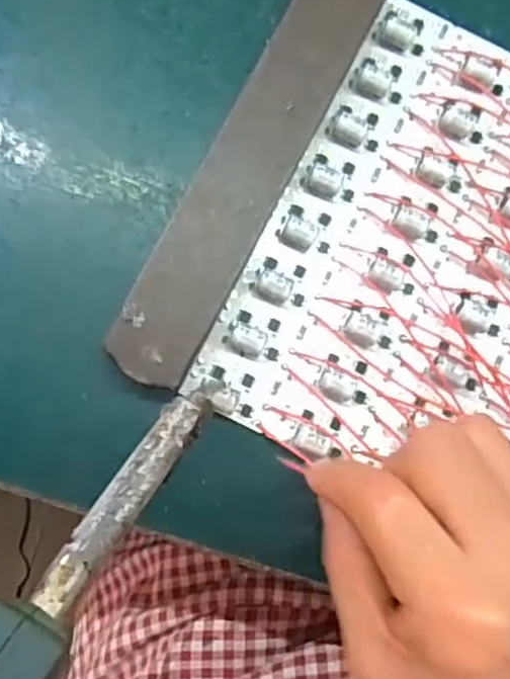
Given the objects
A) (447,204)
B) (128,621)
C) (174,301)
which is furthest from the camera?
(128,621)

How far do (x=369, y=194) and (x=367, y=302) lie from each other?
0.155ft

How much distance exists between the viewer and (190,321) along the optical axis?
0.273m

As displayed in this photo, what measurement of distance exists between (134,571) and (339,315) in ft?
0.736

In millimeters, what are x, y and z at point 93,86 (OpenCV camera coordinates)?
(-69, -108, 297)

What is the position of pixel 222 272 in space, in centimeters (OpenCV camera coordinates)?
(-1.3, -2.6, 27.5)

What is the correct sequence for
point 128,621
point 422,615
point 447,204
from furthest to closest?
1. point 128,621
2. point 447,204
3. point 422,615

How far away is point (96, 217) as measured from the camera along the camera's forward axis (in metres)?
0.288

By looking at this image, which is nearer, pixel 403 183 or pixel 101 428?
pixel 101 428

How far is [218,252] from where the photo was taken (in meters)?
0.276

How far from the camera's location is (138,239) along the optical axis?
0.289 metres

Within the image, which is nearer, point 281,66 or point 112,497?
point 112,497

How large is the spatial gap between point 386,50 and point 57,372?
0.661ft

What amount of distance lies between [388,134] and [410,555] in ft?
0.608

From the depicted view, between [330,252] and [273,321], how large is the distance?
0.128ft

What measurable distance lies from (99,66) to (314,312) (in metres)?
0.140

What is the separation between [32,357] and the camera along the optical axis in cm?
27.7

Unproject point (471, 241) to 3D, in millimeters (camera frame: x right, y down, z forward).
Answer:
(93, -43, 308)

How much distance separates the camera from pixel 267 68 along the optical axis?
0.288 m

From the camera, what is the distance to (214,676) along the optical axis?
366mm

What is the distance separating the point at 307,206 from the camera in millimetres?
299

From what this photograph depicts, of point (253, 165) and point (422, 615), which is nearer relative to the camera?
point (422, 615)

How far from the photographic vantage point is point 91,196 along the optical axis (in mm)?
289
